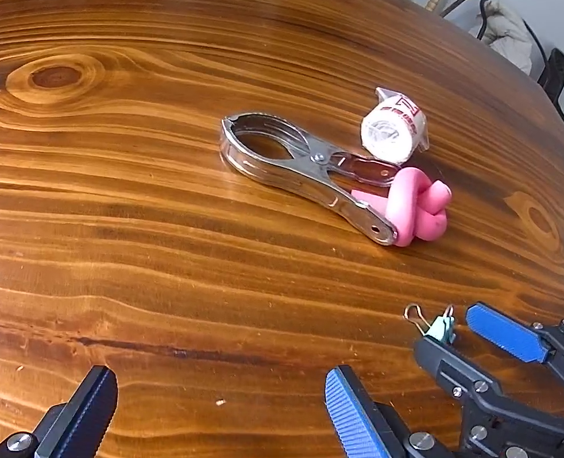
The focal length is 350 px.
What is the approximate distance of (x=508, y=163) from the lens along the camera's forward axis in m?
0.33

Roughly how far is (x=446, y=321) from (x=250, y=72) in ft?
0.72

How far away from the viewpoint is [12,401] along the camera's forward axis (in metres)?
0.11

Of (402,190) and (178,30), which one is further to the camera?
(178,30)

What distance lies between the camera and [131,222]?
168 mm

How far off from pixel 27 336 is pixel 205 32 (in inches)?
10.67

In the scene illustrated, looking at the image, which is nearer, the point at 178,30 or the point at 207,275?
the point at 207,275

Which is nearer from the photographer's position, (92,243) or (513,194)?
(92,243)

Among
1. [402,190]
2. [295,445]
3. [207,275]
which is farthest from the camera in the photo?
[402,190]

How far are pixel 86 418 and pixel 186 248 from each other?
10.5 cm

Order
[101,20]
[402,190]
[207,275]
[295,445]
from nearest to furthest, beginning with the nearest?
1. [295,445]
2. [207,275]
3. [402,190]
4. [101,20]

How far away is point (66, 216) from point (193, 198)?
0.07 meters

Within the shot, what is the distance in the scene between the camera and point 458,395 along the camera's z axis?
135mm

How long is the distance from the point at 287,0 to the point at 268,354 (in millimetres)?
378

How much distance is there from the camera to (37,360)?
12.2 cm

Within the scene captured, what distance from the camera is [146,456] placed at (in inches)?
4.68

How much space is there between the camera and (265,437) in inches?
5.46

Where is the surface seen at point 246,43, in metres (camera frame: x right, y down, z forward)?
(-0.024, -0.162, 0.277)

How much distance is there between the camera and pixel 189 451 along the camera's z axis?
0.413 feet

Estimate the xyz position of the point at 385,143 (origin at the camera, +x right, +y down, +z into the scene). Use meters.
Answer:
(0.071, -0.059, 0.231)

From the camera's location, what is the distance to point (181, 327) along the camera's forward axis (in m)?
0.15

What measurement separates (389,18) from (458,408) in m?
0.47

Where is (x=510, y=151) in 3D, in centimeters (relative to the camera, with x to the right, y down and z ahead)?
(26.9, -9.8, 34.5)
